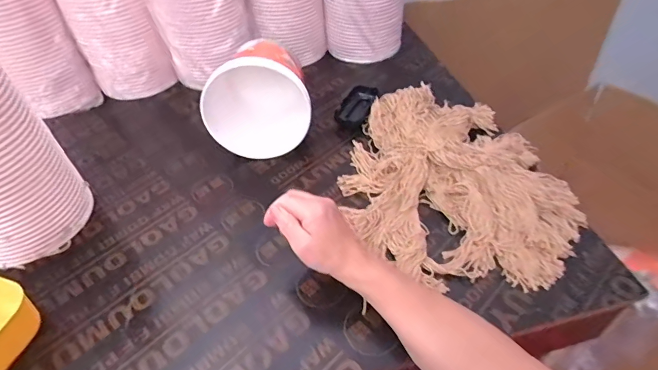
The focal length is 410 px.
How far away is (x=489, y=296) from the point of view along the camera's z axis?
47.5 cm

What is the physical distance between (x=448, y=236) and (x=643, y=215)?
82.5 centimetres

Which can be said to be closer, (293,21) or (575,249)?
(575,249)

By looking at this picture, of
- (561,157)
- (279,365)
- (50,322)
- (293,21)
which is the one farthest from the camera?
(561,157)

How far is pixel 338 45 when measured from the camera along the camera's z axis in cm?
87.6

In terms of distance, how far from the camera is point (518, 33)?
0.822 metres

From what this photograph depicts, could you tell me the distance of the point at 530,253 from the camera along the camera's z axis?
0.493 meters

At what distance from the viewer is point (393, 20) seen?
79.7 centimetres

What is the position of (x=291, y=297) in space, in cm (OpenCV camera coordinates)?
(-4.5, 13.6, 49.1)

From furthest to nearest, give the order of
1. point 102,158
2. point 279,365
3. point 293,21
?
point 293,21, point 102,158, point 279,365

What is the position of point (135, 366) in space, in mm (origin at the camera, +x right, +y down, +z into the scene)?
(-212, 199, 447)

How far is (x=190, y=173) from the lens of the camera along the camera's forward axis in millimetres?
658

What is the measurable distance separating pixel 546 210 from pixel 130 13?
745 mm

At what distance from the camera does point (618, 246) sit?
3.769 feet

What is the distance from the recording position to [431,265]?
501 millimetres

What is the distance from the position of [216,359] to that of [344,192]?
11.13 inches

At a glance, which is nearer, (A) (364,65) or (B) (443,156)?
(B) (443,156)

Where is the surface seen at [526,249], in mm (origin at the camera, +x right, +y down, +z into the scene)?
(241, 78, 496)

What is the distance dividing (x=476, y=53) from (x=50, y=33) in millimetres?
930

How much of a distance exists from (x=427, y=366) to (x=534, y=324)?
140mm

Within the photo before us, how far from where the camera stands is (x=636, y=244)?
1114 mm

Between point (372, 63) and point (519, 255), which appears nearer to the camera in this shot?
point (519, 255)

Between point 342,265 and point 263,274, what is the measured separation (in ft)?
0.423
